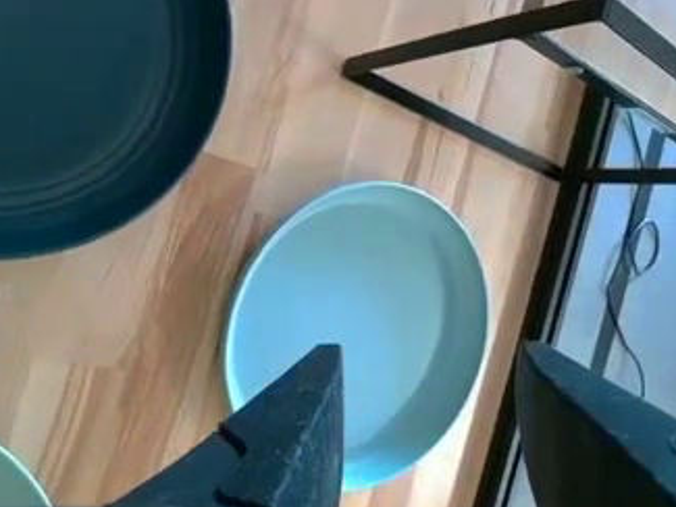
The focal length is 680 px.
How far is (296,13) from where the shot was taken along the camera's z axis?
1.215 ft

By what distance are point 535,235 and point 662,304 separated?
1.831 meters

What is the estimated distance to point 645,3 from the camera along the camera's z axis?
0.298m

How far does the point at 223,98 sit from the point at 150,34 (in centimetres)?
4.5

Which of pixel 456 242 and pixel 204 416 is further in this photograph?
pixel 456 242

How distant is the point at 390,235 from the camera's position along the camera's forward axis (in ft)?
1.379

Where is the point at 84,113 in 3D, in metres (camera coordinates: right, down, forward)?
(-0.114, -0.064, 0.312)

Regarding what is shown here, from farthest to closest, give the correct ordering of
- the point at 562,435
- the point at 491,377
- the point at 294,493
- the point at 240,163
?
the point at 491,377 → the point at 240,163 → the point at 562,435 → the point at 294,493

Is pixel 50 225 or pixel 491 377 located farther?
pixel 491 377

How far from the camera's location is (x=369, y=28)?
396mm

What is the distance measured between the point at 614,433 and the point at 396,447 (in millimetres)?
379

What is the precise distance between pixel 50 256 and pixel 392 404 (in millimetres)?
229

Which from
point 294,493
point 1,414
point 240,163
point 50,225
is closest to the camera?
point 294,493

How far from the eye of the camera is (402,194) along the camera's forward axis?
0.405 metres

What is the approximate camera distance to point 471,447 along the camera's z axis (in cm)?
48.6

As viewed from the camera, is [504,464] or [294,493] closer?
[294,493]

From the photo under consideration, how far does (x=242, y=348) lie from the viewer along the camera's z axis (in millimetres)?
377

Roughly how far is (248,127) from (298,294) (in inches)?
3.86

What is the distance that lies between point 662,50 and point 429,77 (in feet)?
0.605

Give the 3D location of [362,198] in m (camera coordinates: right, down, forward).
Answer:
(0.015, -0.032, 0.398)

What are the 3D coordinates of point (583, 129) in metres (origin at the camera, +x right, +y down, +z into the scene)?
(0.184, -0.092, 0.495)

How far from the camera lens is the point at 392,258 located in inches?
16.70

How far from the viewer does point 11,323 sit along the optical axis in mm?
316
